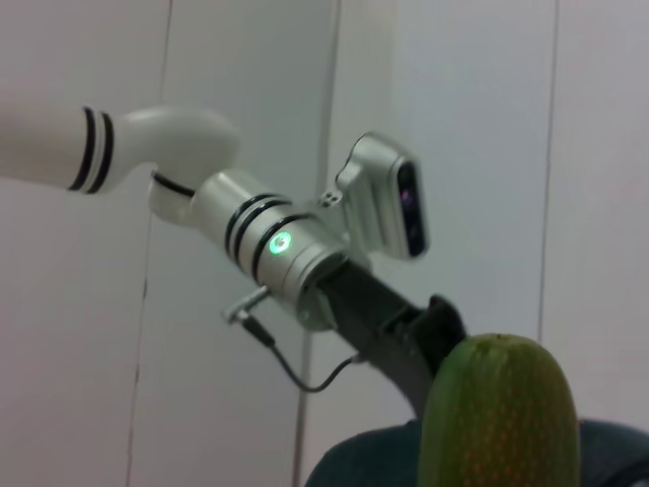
checking depth order, point (319,441) or point (220,210) nearer the camera? point (220,210)
depth check: point (596,123) vs point (275,154), which is farther point (275,154)
Find the distance between point (275,154) and point (220,210). Give it in centimetres. Number only. 85.2
what depth is point (512,206) at
Give it in centimetres. Number only. 67.6
Estimate how far point (276,132) lies from point (319,441) in the physical scene. Give it in centimetres. Number only. 61.7
